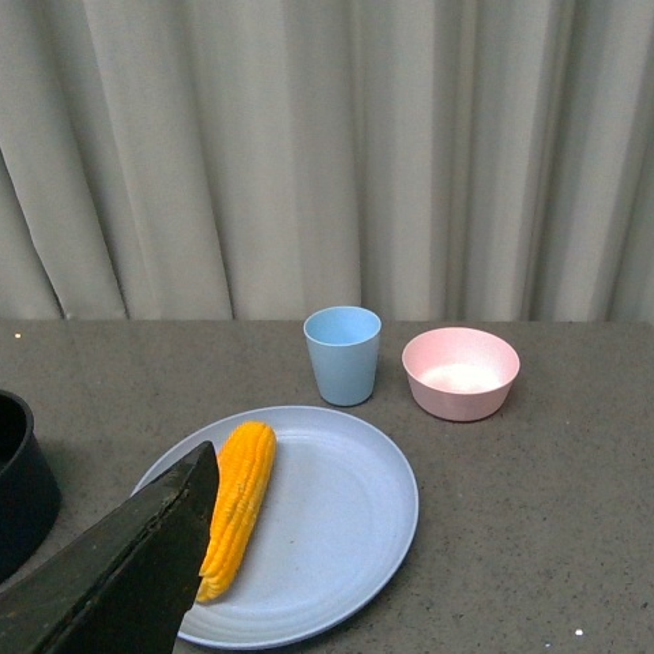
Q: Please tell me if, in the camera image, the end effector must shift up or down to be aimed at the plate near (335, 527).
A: Down.
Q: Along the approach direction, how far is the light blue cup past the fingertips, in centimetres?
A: 35.9 cm.
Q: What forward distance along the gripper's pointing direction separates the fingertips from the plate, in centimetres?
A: 21.3 cm.
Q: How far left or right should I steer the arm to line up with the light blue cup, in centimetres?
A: 5.9 cm to the left.
